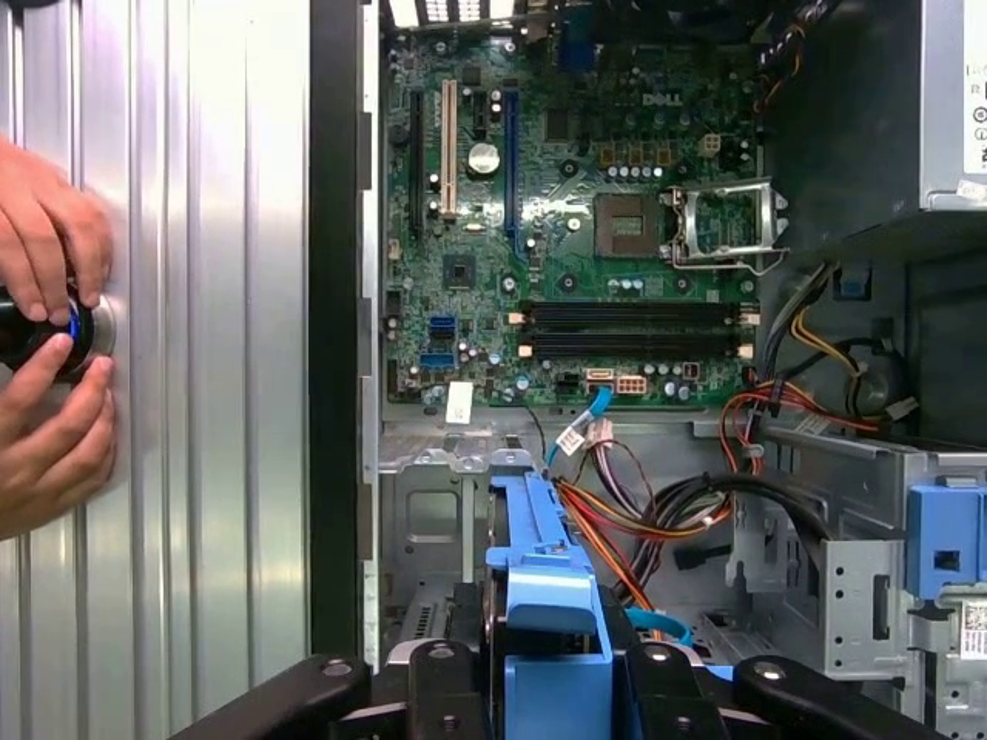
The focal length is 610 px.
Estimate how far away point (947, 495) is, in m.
0.251
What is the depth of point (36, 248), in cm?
35.9
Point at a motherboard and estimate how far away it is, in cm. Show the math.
Pixel: (535, 285)
Opposite edges: (568, 405), (573, 46)
Span in pixels = sqrt((573 - 568)^2 + (405 - 46)^2) = 359 px
True span: about 23.2 cm
Depth = focal length * true span / span in pixels = 610 * 23.2 / 359 = 39.4 cm
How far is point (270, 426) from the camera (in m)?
0.419
